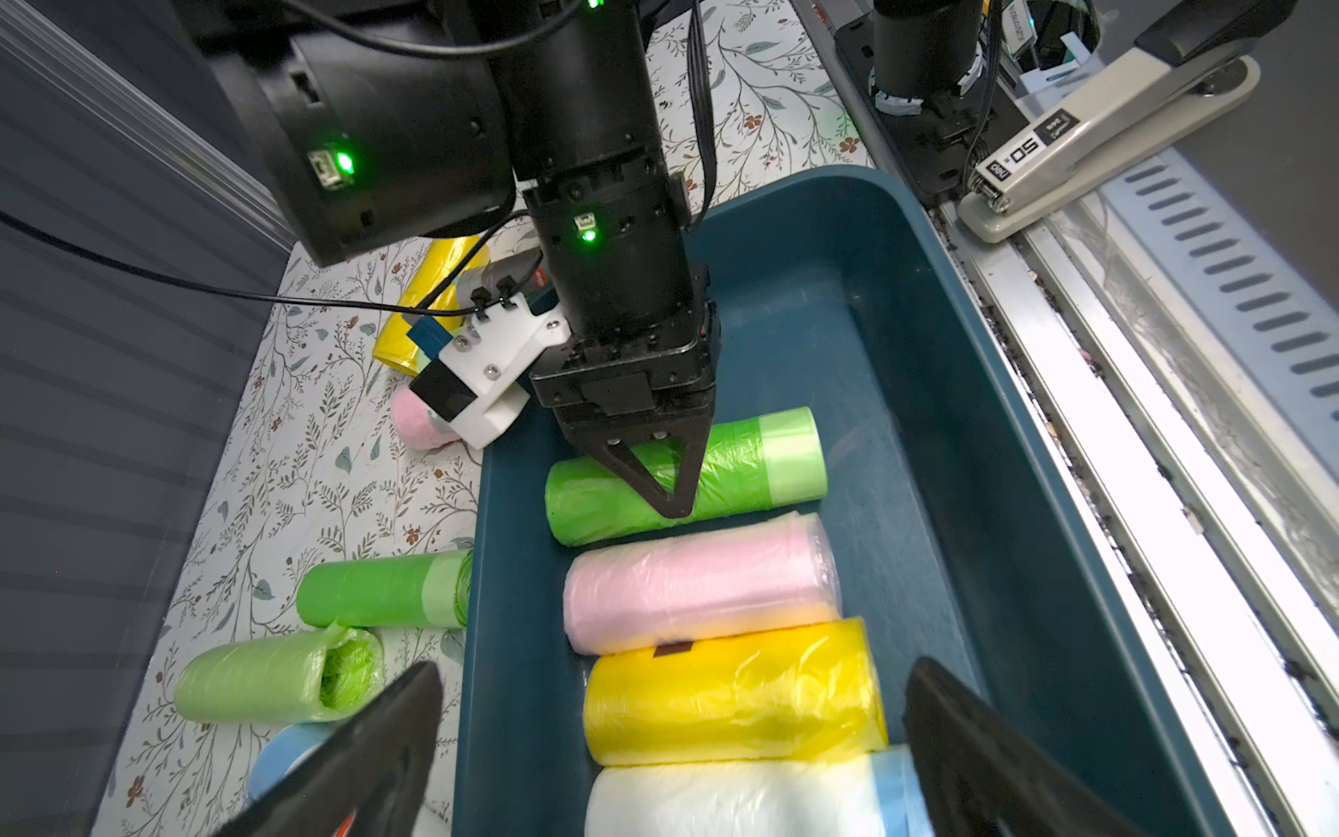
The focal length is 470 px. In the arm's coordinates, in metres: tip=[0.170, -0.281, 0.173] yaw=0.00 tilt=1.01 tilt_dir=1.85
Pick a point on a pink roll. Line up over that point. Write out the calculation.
Pink roll: at (697, 580)
Spot straight below the gripper: (782, 679)
Error right in the image ~ -0.032 m
Error up in the image ~ 0.037 m
Image right, in the arm's axes = (cos(yaw), sin(yaw)) = (cos(0.00), sin(0.00)) = (1.000, 0.000)
Image up, in the arm's axes = (-sin(yaw), cos(yaw)) = (0.000, 1.000)
Move = error right * image right + error up * image up = -0.032 * (1.000, 0.000) + 0.037 * (0.000, 1.000) = (-0.032, 0.037) m
New position = tip + move = (0.170, -0.281) + (-0.032, 0.037) = (0.138, -0.244) m
Distance to move = sqrt((-0.032)**2 + 0.037**2) = 0.049 m
Already lined up (within 0.02 m)? 0.049 >= 0.02, so no
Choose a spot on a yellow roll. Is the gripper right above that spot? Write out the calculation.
Yellow roll: at (731, 696)
Spot straight below the gripper: (782, 679)
Error right in the image ~ -0.021 m
Error up in the image ~ -0.005 m
Image right, in the arm's axes = (cos(yaw), sin(yaw)) = (cos(0.00), sin(0.00)) = (1.000, 0.000)
Image up, in the arm's axes = (-sin(yaw), cos(yaw)) = (0.000, 1.000)
Move = error right * image right + error up * image up = -0.021 * (1.000, 0.000) + (-0.005) * (0.000, 1.000) = (-0.021, -0.005) m
New position = tip + move = (0.170, -0.281) + (-0.021, -0.005) = (0.149, -0.286) m
Distance to move = sqrt((-0.021)**2 + (-0.005)**2) = 0.022 m
Lined up (within 0.02 m)? 0.022 >= 0.02, so no
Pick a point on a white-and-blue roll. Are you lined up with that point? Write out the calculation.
White-and-blue roll: at (731, 796)
Spot straight below the gripper: (782, 679)
Error right in the image ~ -0.024 m
Error up in the image ~ -0.037 m
Image right, in the arm's axes = (cos(yaw), sin(yaw)) = (cos(0.00), sin(0.00)) = (1.000, 0.000)
Image up, in the arm's axes = (-sin(yaw), cos(yaw)) = (0.000, 1.000)
Move = error right * image right + error up * image up = -0.024 * (1.000, 0.000) + (-0.037) * (0.000, 1.000) = (-0.024, -0.037) m
New position = tip + move = (0.170, -0.281) + (-0.024, -0.037) = (0.146, -0.318) m
Distance to move = sqrt((-0.024)**2 + (-0.037)**2) = 0.044 m
Lined up (within 0.02 m)? 0.044 >= 0.02, so no
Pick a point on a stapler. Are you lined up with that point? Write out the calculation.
Stapler: at (1102, 123)
Spot straight below the gripper: (782, 679)
Error right in the image ~ 0.182 m
Error up in the image ~ 0.226 m
Image right, in the arm's axes = (cos(yaw), sin(yaw)) = (cos(0.00), sin(0.00)) = (1.000, 0.000)
Image up, in the arm's axes = (-sin(yaw), cos(yaw)) = (0.000, 1.000)
Move = error right * image right + error up * image up = 0.182 * (1.000, 0.000) + 0.226 * (0.000, 1.000) = (0.182, 0.226) m
New position = tip + move = (0.170, -0.281) + (0.182, 0.226) = (0.352, -0.055) m
Distance to move = sqrt(0.182**2 + 0.226**2) = 0.290 m
Lined up (within 0.02 m)? 0.290 >= 0.02, so no
